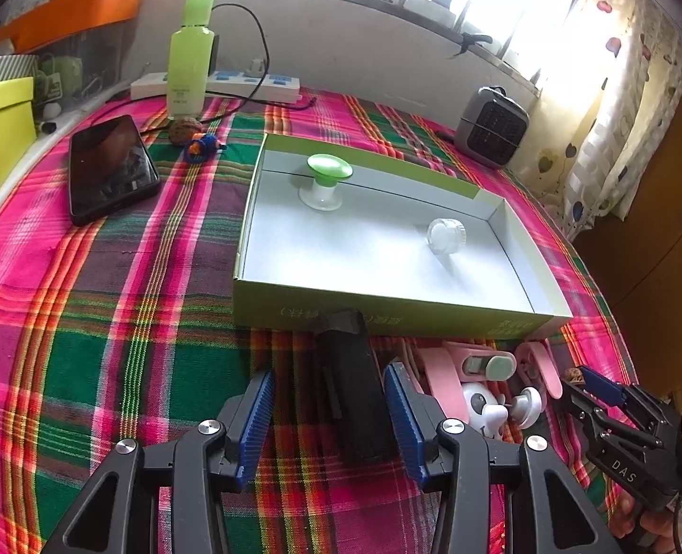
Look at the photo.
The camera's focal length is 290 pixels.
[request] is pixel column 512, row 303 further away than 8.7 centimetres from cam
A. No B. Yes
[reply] B.
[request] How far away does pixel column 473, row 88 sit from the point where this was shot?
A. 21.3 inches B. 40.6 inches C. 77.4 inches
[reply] A.
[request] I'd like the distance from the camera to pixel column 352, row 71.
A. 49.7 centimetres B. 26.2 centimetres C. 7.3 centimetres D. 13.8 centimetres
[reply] A.
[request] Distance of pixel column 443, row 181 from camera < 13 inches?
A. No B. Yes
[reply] B.
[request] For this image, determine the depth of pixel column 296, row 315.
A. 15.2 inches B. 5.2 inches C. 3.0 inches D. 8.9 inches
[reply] B.
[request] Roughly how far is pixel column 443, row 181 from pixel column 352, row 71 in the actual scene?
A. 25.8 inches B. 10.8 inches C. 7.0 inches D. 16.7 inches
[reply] D.
